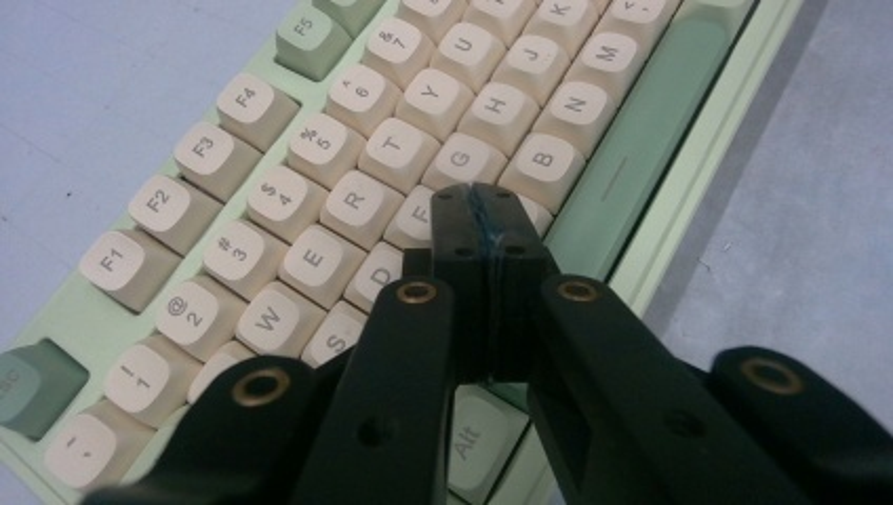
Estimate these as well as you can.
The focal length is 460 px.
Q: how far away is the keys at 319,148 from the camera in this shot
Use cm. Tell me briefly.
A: The keys at 319,148 is at a depth of 13 cm.
